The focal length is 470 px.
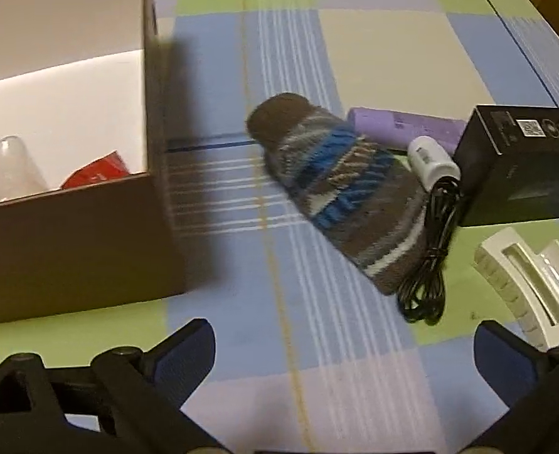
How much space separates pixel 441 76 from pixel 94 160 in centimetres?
31.1

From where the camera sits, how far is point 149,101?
0.225 metres

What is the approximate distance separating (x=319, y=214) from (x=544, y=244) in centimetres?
17.4

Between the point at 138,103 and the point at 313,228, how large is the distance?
0.180 m

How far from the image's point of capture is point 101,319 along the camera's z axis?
27.2 centimetres

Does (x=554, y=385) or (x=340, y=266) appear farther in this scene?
(x=340, y=266)

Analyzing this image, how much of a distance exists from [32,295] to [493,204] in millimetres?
300

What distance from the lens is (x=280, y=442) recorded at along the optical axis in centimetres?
23.8

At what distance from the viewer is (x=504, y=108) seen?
10.81 inches

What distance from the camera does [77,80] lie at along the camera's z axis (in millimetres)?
377

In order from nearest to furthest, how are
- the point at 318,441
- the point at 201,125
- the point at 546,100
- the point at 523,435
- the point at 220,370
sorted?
the point at 523,435
the point at 318,441
the point at 220,370
the point at 201,125
the point at 546,100

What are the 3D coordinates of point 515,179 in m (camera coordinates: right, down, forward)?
(0.151, -0.031, 0.274)

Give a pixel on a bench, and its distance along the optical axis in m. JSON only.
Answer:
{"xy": [389, 22], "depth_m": 0.444}

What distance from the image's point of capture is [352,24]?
43.6 centimetres

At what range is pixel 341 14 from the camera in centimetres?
44.5

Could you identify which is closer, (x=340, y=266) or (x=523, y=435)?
(x=523, y=435)

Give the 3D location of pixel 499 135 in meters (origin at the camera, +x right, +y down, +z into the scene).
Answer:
(0.134, -0.057, 0.261)

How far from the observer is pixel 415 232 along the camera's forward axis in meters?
0.288
